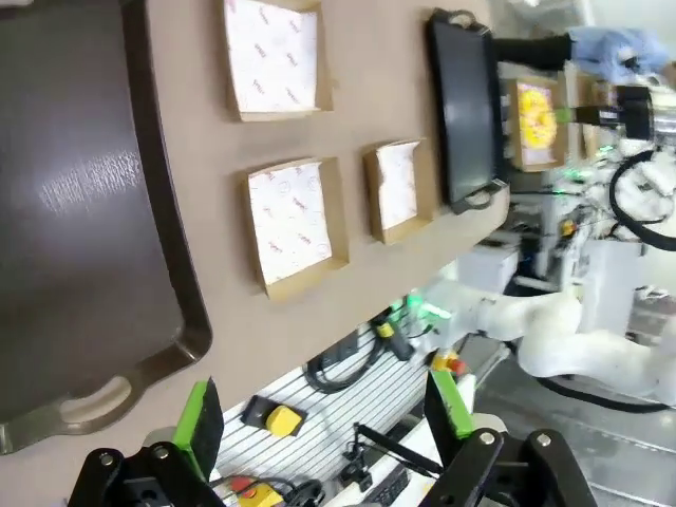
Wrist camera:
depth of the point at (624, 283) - 87.7 inches.
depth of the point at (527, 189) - 84.3 inches.
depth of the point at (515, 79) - 18.9 inches.
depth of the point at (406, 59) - 22.4 inches.
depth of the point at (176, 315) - 14.7 inches.
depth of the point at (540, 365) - 29.5 inches.
